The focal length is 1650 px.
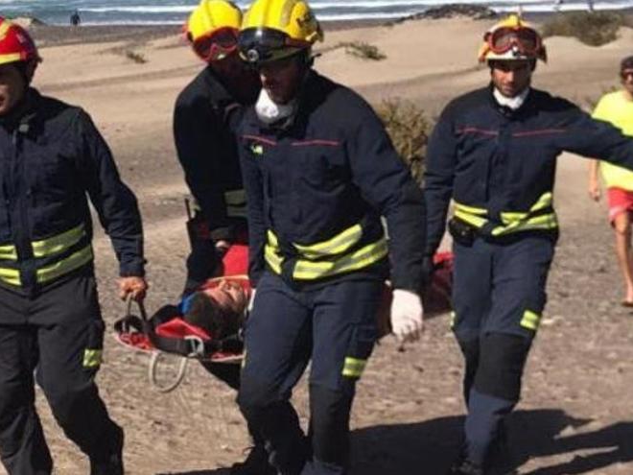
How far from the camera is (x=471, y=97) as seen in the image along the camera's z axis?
6.57m

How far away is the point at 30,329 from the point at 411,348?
4.05 metres

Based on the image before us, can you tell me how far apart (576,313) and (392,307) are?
5368 millimetres

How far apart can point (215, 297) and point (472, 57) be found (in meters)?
36.3

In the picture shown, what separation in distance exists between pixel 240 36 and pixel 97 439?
1585 millimetres

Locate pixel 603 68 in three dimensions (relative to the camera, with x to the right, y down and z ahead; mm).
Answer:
(6353, -3734, 36610)

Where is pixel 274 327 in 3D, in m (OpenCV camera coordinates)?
(-0.14, 0.31, 5.63)

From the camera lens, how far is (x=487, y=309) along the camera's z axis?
6.51m

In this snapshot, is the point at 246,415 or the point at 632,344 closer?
the point at 246,415

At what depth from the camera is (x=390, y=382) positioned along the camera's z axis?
8.68 m

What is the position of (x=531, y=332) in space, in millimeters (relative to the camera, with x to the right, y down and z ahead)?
(827, 365, 6355)

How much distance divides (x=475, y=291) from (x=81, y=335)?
5.39ft

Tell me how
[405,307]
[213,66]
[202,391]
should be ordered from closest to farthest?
[405,307] → [213,66] → [202,391]

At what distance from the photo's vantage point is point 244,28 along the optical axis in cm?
546

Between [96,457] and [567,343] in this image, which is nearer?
[96,457]

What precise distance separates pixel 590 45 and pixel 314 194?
38.4 meters

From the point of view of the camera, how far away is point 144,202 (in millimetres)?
16873

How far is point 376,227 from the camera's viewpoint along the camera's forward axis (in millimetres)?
5654

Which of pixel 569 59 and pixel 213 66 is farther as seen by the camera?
pixel 569 59

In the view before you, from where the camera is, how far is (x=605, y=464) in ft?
22.7

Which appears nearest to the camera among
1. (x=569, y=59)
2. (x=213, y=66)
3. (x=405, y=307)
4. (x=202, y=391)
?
(x=405, y=307)

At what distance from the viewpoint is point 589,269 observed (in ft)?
40.8

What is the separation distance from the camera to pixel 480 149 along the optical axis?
21.1 ft
